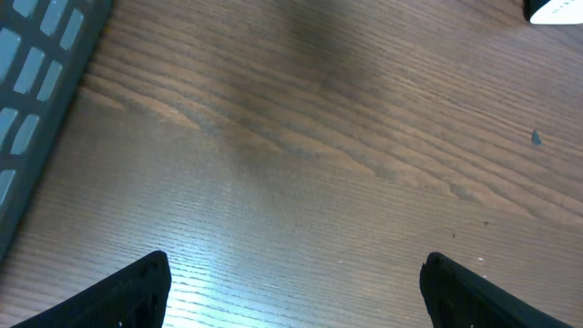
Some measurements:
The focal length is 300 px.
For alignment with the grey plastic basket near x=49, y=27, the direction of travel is left.
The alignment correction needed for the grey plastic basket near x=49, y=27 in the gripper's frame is 13.8 centimetres left and 6.9 centimetres up.
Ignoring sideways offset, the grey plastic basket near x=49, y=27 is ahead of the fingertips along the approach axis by 11.2 centimetres.
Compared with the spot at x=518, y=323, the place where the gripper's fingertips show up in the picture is higher.
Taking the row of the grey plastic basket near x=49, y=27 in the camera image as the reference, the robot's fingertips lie below it.
